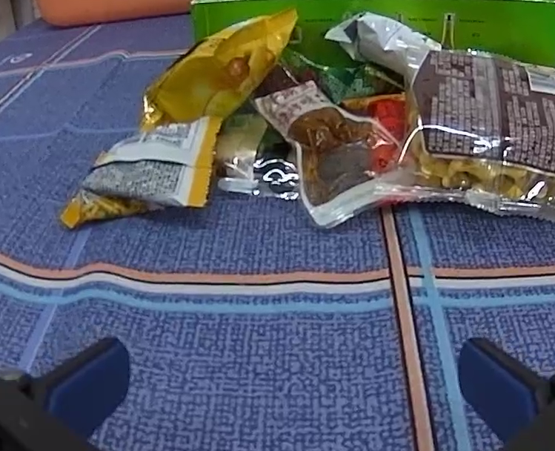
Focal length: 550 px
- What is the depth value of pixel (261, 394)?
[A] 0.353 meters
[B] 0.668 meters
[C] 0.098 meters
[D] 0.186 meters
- [D]
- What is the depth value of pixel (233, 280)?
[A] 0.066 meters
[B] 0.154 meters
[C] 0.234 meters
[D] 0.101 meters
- [C]
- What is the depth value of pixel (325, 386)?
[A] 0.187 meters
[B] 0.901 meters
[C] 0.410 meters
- [A]
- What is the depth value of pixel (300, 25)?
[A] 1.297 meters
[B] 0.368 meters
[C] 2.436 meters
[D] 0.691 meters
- [B]
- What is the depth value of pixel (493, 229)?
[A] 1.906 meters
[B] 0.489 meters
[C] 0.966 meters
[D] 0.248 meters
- [D]
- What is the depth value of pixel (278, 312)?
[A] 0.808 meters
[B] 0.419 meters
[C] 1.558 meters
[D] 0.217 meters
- [D]
